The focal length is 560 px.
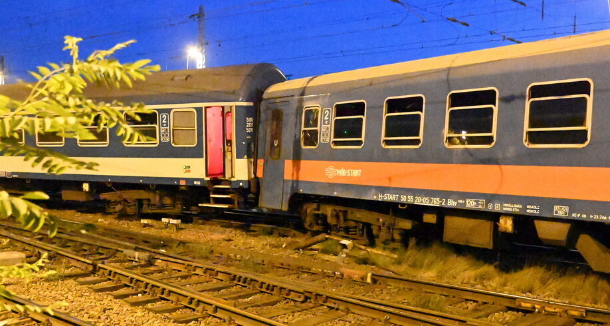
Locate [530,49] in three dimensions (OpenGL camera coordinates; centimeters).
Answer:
(310, 156, -781)

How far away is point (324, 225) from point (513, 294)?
14.5 feet

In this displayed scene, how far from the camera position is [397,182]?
914 centimetres

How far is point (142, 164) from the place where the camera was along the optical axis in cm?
1350

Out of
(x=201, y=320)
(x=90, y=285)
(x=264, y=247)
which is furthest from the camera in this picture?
(x=264, y=247)

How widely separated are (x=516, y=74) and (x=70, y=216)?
12429 mm

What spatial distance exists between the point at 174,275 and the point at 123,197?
6.17 m

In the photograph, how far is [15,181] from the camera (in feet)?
56.1

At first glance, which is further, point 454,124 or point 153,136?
point 153,136

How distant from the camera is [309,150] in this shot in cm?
1078

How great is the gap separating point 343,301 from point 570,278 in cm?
343

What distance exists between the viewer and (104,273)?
28.9ft

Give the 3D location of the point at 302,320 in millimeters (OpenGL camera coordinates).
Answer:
(-28, -1840, -6558)

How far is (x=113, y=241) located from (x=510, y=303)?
712 cm

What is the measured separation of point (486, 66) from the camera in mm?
8106

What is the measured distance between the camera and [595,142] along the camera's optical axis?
22.8ft

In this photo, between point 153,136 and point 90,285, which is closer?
point 90,285

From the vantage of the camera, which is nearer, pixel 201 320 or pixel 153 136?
pixel 201 320

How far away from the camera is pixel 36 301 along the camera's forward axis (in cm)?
741

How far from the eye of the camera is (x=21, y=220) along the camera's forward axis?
1.78m

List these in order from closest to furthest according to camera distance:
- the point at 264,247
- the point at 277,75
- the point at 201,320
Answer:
the point at 201,320 < the point at 264,247 < the point at 277,75

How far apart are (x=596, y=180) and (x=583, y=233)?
34.0 inches

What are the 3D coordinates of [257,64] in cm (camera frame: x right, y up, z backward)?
(-109, 224, -1294)
